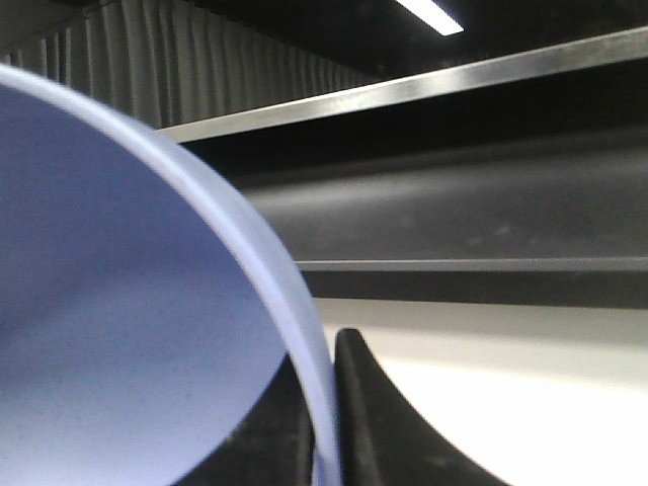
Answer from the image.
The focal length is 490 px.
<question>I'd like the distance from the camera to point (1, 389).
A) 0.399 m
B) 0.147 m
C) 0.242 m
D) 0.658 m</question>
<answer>B</answer>
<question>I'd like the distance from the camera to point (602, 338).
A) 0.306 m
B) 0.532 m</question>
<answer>A</answer>
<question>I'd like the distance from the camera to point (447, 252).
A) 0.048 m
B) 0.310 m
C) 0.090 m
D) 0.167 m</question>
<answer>B</answer>
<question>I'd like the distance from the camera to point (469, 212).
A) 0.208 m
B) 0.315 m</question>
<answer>B</answer>
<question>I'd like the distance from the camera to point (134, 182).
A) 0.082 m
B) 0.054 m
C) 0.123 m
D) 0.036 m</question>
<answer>C</answer>
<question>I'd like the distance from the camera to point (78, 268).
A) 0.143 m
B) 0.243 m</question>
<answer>A</answer>
